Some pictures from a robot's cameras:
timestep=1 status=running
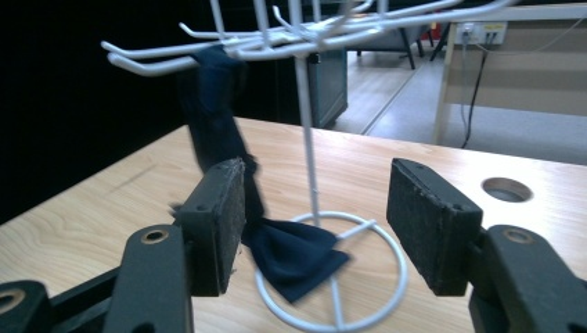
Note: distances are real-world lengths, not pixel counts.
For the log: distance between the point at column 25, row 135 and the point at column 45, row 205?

657 millimetres

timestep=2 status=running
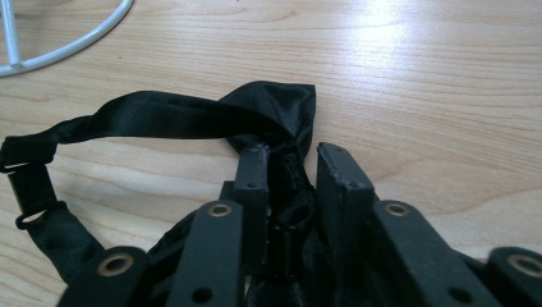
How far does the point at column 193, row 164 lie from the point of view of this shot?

123 millimetres

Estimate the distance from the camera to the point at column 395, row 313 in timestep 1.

235 millimetres

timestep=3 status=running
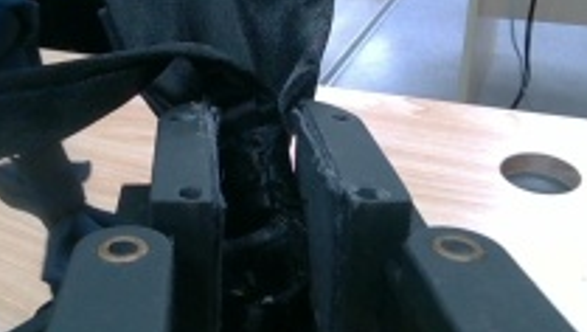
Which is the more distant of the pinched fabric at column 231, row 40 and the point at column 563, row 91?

the point at column 563, row 91

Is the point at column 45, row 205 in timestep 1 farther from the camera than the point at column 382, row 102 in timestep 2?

yes

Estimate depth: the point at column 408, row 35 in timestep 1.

3037 millimetres

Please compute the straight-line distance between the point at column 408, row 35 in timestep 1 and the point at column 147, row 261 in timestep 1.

3490 millimetres

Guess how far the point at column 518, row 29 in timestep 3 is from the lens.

1505 millimetres

